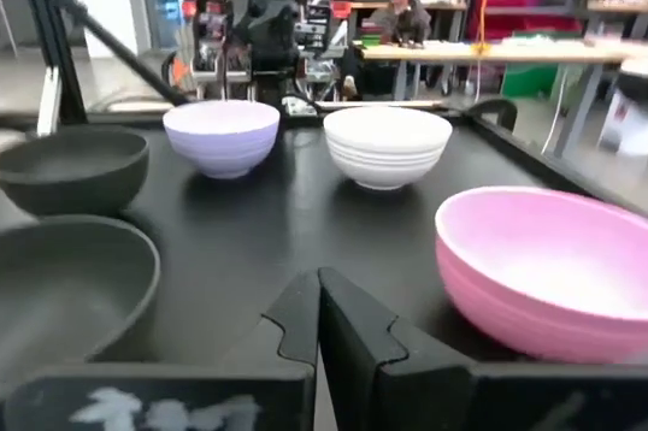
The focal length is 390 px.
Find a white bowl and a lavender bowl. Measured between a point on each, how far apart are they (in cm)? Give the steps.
White bowl: pixel (384, 130), depth ≈ 51.8 cm
Lavender bowl: pixel (218, 134), depth ≈ 44.2 cm
Offset across the image ≈ 21.1 cm
Depth offset = 51.8 − 44.2 = 7.6 cm
Total distance = √(offset across the image² + depth offset²) = √(21.1² + 7.6²) = 22.4 cm
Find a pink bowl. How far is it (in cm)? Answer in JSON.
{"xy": [547, 255], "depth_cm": 30.8}
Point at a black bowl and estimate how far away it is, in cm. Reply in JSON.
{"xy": [81, 177], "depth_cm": 34.2}
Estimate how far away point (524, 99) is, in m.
3.732
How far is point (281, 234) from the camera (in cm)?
39.5
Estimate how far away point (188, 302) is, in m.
0.307
